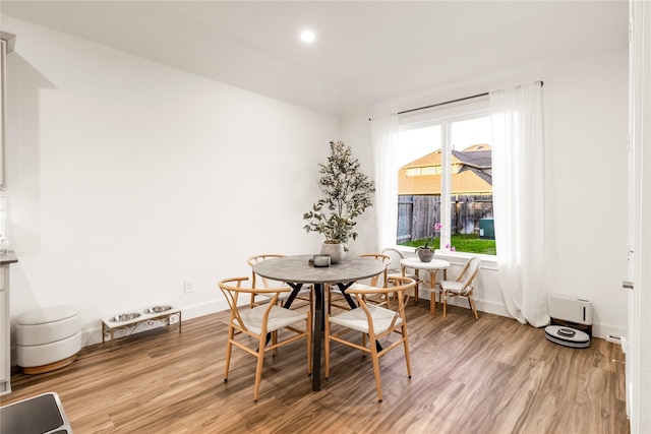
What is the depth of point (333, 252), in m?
2.936
